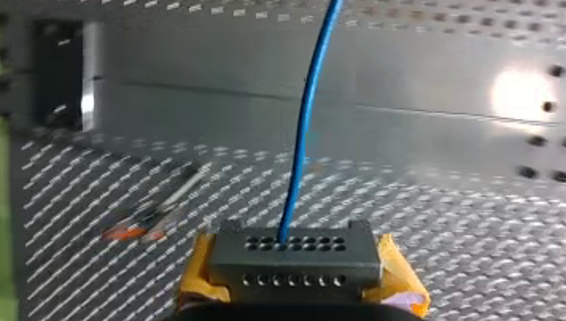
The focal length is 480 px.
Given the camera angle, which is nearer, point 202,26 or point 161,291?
point 202,26

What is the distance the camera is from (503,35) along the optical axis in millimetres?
411

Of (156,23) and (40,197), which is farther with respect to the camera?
(40,197)

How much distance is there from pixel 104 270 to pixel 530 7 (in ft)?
1.541

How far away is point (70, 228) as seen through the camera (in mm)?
489

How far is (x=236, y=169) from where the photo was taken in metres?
0.460

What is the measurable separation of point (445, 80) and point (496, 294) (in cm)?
21.6

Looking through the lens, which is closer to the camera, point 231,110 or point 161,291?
point 231,110

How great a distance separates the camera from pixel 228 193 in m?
0.466

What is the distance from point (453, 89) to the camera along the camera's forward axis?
42.5 cm

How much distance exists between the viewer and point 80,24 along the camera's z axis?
17.36 inches

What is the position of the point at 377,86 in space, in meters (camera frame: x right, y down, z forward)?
(0.085, -0.066, 0.431)

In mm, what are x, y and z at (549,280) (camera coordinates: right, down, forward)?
(257, 116, 456)

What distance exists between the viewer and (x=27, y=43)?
45.3 cm

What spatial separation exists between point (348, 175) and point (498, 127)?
13.9cm

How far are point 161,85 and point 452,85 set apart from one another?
0.864 feet

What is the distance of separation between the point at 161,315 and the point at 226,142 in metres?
0.202

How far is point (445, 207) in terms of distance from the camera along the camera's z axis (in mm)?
448

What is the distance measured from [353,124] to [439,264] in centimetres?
16.2

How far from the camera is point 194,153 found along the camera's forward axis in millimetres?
461

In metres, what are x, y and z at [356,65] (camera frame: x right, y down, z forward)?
(0.066, -0.084, 0.429)
